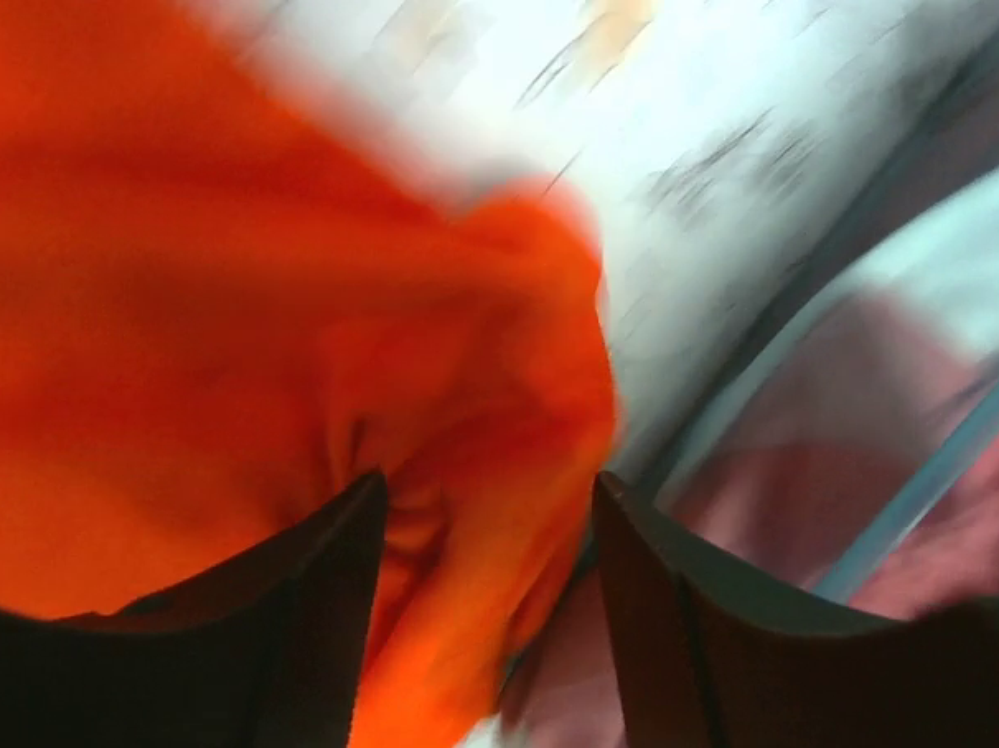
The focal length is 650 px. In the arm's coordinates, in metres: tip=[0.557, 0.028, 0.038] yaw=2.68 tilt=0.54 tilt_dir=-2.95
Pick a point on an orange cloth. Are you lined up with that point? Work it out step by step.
Orange cloth: at (220, 322)
Going straight down, the gripper lands at: (487, 485)
Gap right in the picture ≈ -0.047 m
Gap up in the picture ≈ 0.046 m
Picture right, in the arm's axes = (cos(yaw), sin(yaw)) = (cos(2.68), sin(2.68)) = (-0.895, 0.445)
Picture up, in the arm's axes = (-sin(yaw), cos(yaw)) = (-0.445, -0.895)
Move = gap right · picture right + gap up · picture up = -0.047 · (-0.895, 0.445) + 0.046 · (-0.445, -0.895) = (0.022, -0.062) m
New position = tip + move = (0.557, 0.028) + (0.022, -0.062) = (0.579, -0.034) m
Length of the move = √(0.022² + (-0.062)²) = 0.066 m
Lined up (within 0.02 m)? 0.066 ≥ 0.02, so no
